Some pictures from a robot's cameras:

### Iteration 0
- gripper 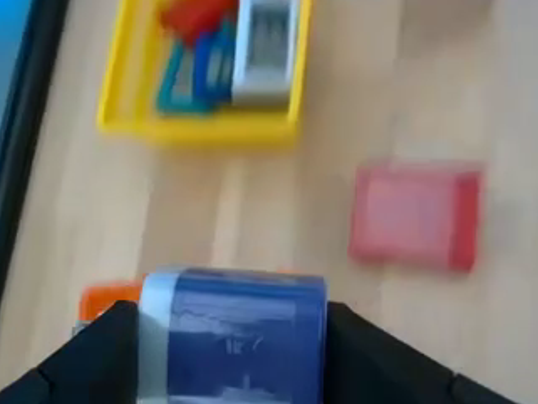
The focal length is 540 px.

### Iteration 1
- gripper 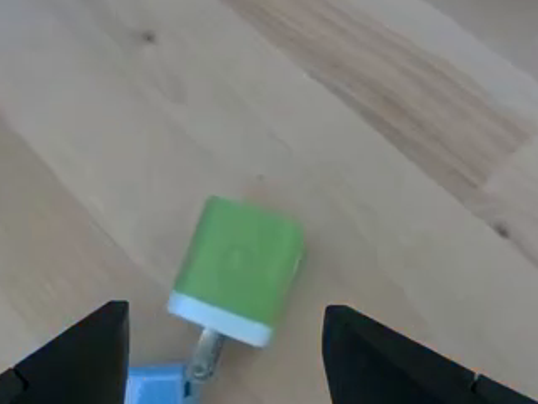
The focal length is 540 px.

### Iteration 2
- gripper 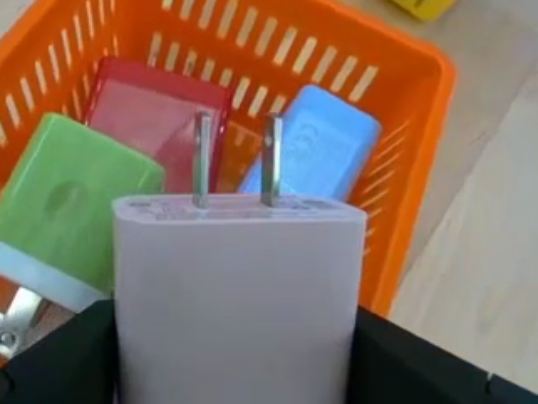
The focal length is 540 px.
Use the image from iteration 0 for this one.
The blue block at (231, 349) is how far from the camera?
98 mm
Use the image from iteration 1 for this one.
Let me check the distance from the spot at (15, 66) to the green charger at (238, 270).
137 mm
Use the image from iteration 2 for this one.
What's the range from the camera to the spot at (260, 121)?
205 mm
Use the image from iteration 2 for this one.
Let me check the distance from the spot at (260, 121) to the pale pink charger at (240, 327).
133 mm
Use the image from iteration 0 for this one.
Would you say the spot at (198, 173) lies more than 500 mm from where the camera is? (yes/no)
No
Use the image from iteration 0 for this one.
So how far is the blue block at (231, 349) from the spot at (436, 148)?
232 mm
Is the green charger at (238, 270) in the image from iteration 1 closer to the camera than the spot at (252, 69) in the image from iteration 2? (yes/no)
Yes
